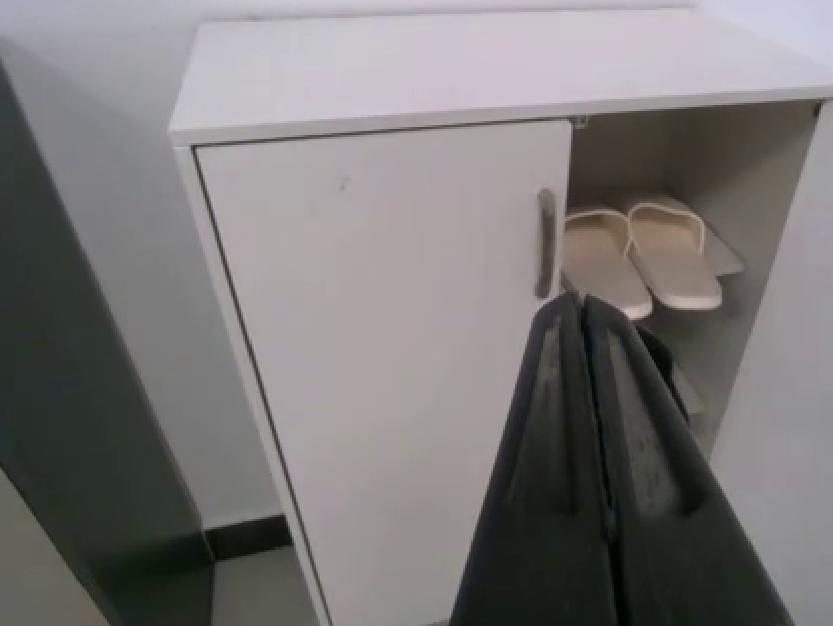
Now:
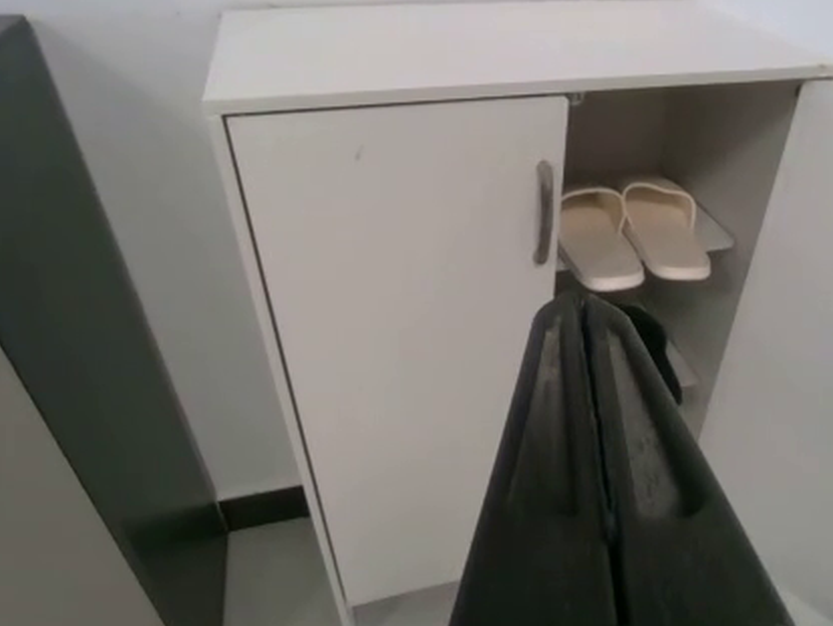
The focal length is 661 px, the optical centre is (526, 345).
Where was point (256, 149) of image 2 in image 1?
[230, 180]
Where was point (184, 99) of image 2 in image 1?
[156, 118]
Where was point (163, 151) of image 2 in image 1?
[140, 171]
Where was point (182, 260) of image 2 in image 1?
[161, 285]
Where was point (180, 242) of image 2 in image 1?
[159, 266]
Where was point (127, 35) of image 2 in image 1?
[99, 49]
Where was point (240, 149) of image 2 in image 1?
[212, 181]
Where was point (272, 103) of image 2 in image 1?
[247, 131]
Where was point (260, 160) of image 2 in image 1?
[235, 192]
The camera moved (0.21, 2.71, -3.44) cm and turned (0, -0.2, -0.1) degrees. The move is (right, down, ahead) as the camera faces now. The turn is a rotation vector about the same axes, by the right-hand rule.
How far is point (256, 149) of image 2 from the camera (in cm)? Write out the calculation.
Match in image 1: (230, 180)
Lens distortion: small
With the camera's turn undone = (230, 180) rotated by (0, 0.2, 0.1) degrees = (233, 180)
Shift in y = 180 − 149 = 31 px
Pixels from centre = 180 − 345 = -165 px
Depth = (focal length × move down − pixels from centre × move ahead) / shift = (661 × 2.71 − (-165) × (-3.44)) / 31 = (1791.31 − 567.6) / 31 = 1223.71 / 31 = 39.5 cm
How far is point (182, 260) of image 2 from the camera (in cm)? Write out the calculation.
Match in image 1: (161, 285)
Lens distortion: small
With the camera's turn undone = (161, 285) rotated by (0, 0.2, 0.1) degrees = (164, 284)
Shift in y = 284 − 260 = 24 px
Pixels from centre = 284 − 345 = -61 px
Depth = (focal length × move down − pixels from centre × move ahead) / shift = (661 × 2.71 − (-61) × (-3.44)) / 24 = (1791.31 − 209.84) / 24 = 1581.47 / 24 = 65.9 cm
